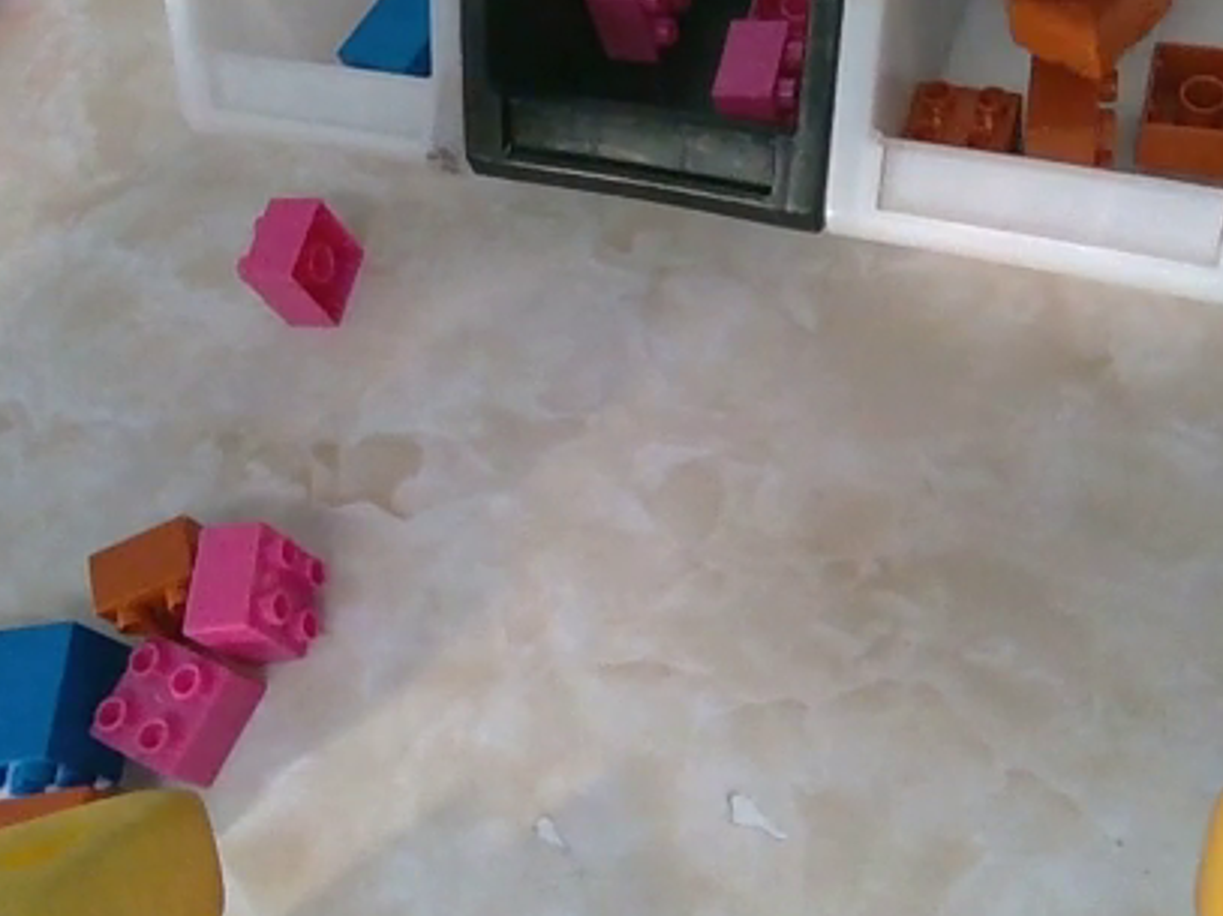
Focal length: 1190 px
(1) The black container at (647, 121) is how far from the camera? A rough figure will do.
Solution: About 14 in.
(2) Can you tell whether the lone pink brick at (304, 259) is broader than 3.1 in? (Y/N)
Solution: N.
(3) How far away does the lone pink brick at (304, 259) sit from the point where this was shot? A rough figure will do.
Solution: About 15 in.
